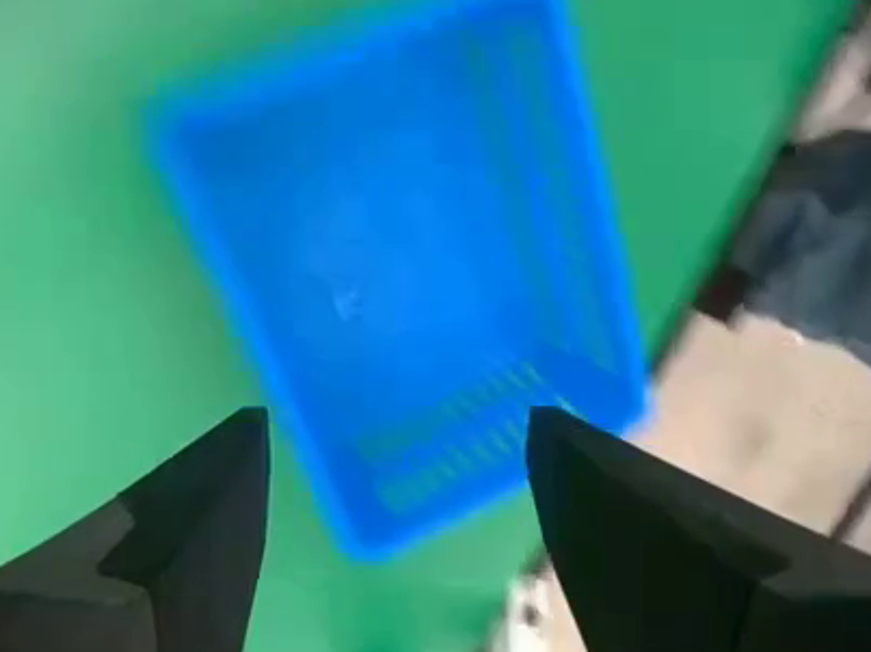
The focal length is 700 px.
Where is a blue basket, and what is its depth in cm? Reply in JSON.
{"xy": [383, 163], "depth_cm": 24.8}
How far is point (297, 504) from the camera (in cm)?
28.4
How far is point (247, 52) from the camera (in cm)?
22.5
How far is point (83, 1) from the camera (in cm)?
20.7
